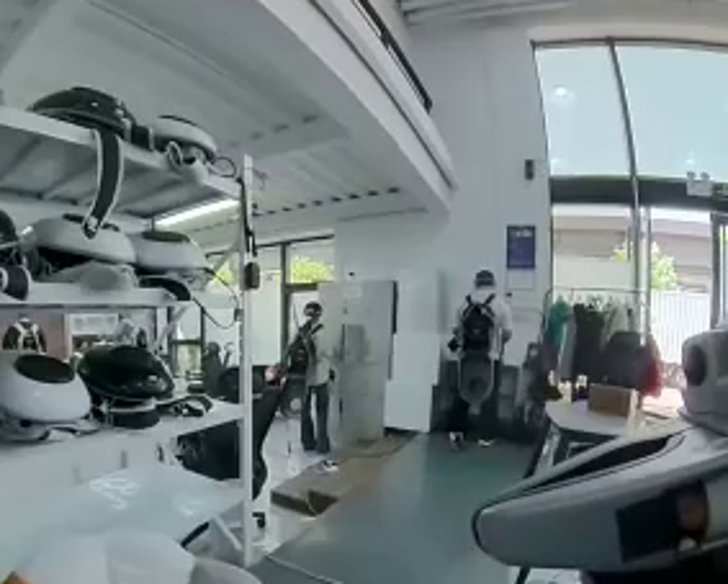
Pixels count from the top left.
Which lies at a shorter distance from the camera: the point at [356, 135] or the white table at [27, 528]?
the white table at [27, 528]

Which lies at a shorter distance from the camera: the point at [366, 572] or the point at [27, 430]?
the point at [27, 430]

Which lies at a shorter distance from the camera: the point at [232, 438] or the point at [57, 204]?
the point at [57, 204]

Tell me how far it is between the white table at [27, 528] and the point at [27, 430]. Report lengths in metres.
0.54 m

